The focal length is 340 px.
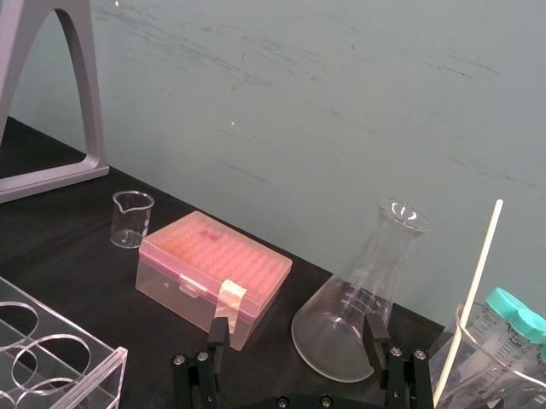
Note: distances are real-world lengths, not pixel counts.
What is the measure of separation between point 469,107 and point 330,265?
1.274 feet

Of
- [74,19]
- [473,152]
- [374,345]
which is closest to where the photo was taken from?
[374,345]

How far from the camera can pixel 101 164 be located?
0.450 m

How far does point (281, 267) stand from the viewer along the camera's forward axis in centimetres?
31.8

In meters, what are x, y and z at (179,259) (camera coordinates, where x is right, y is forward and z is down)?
(-0.079, 0.274, 0.041)

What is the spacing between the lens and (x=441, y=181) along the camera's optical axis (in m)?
0.586

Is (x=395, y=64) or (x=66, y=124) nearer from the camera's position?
(x=395, y=64)

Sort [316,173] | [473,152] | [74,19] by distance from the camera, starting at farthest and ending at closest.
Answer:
[316,173], [473,152], [74,19]

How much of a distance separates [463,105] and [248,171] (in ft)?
1.344

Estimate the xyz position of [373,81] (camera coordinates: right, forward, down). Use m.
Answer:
(0.166, 0.573, -0.221)

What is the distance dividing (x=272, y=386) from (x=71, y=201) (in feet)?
0.996

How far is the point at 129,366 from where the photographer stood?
23.9 centimetres

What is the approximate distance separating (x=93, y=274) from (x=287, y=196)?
17.62 inches

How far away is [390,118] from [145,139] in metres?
0.535

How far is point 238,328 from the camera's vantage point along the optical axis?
0.269m

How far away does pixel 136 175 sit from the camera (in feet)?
2.677

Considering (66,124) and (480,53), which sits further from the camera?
(66,124)

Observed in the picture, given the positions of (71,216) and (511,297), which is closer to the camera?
(511,297)

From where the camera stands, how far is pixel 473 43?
0.509 metres

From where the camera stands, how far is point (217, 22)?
24.87 inches

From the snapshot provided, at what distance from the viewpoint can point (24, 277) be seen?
27.7 centimetres

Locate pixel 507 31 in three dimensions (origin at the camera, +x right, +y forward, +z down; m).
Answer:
(0.340, 0.490, -0.264)

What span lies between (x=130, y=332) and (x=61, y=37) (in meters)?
0.779
